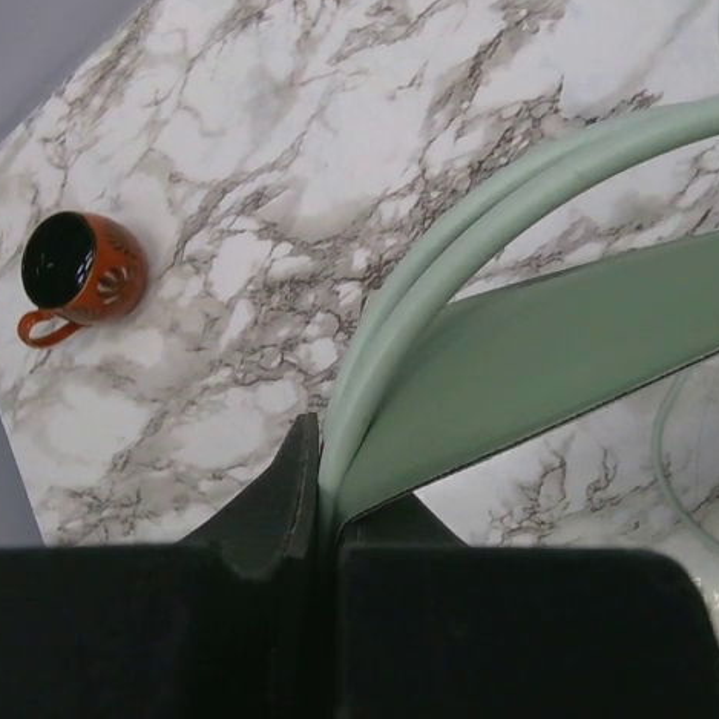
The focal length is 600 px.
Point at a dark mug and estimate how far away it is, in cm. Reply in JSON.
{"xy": [105, 265], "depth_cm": 41.8}
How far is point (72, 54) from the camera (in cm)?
51.5
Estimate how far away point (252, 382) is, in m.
0.426
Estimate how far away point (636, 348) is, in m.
0.092
